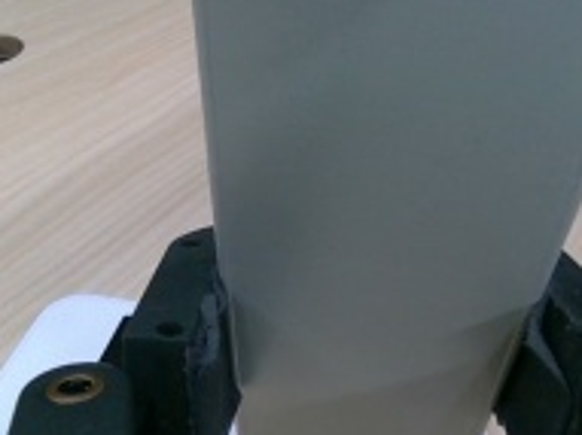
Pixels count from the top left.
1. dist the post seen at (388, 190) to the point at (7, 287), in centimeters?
25.3
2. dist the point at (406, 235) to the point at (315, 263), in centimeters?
1.2
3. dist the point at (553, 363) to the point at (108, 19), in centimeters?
48.4
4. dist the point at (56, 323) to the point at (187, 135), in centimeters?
14.8
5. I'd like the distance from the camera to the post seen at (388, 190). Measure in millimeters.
72
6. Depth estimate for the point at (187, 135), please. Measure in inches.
15.0
